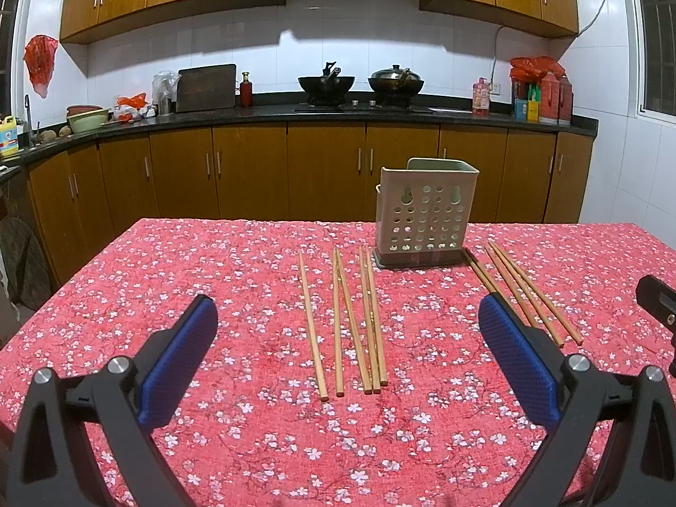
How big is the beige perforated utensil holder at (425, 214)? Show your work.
Physical span ≈ 15.6 cm
Edge pixels: (423, 265), (429, 159)
Span in the image = √((429 - 423)² + (265 - 159)²) = 106 px
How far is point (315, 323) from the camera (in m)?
0.330
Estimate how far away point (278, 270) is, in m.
0.428
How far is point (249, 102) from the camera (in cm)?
187.1
